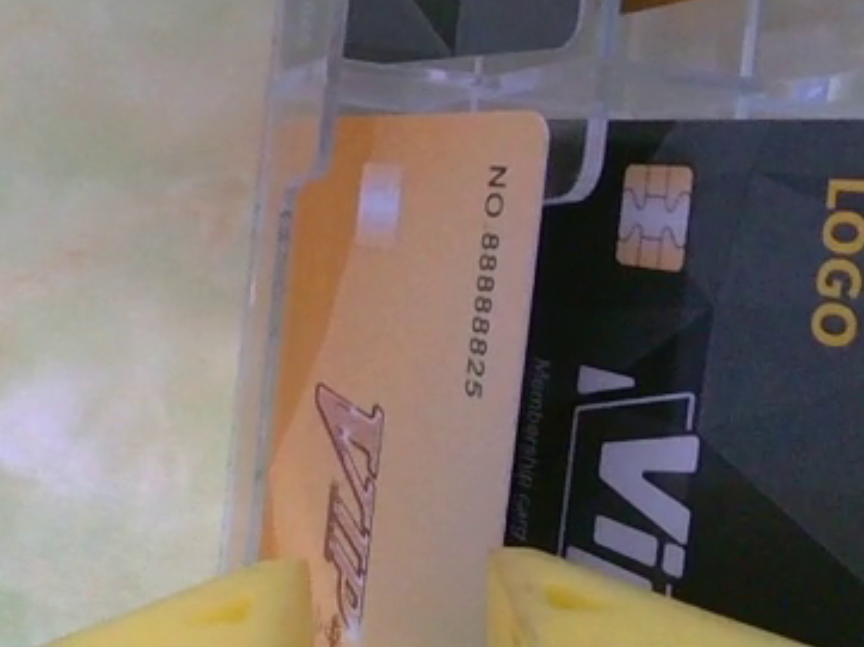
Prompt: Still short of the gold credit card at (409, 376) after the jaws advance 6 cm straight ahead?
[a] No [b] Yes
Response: [a]

